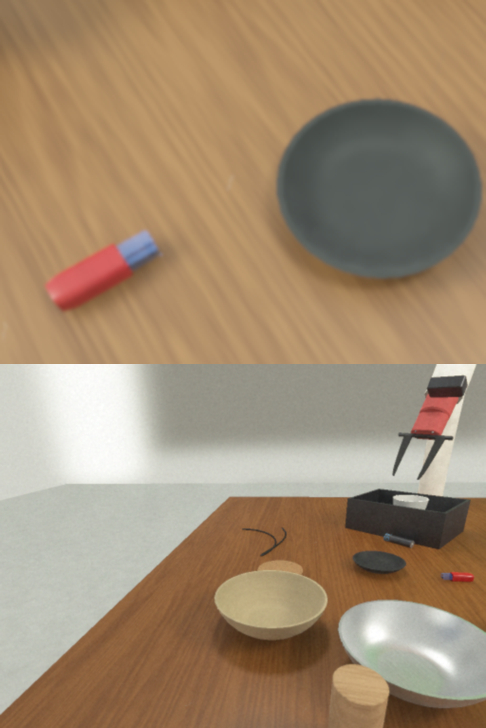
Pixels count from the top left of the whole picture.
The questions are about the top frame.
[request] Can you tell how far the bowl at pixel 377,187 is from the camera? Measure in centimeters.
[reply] Estimated at 35.5 centimeters.
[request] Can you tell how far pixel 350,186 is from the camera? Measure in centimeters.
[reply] Estimated at 35.7 centimeters.
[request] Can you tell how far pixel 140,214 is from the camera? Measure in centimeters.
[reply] Estimated at 36.7 centimeters.
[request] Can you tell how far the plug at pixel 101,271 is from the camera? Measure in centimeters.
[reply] Estimated at 33.8 centimeters.
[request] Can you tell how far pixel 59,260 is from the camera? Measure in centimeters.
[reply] Estimated at 35.9 centimeters.
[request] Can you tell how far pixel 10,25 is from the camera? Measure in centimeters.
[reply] Estimated at 43.5 centimeters.
